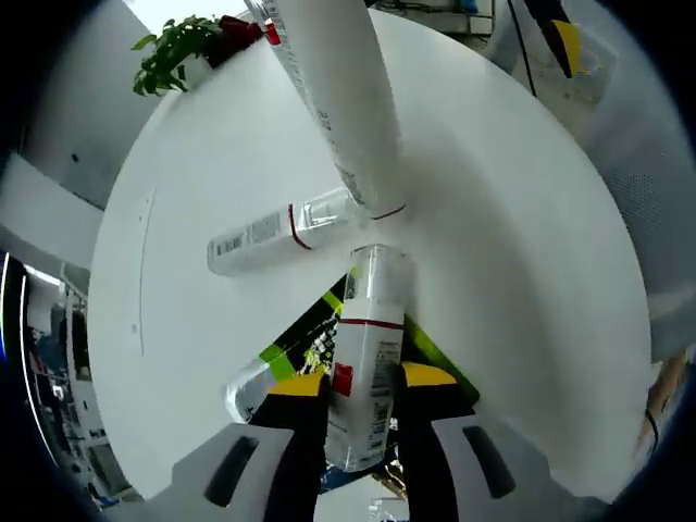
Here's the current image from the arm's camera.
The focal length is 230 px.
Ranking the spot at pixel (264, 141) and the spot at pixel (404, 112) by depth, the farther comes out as the spot at pixel (264, 141).
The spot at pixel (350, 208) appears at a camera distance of 138 millimetres.
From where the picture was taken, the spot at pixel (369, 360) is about 96 millimetres away.
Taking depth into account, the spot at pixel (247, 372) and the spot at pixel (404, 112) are 262 millimetres apart.
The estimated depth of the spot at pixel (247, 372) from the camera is 147 millimetres.
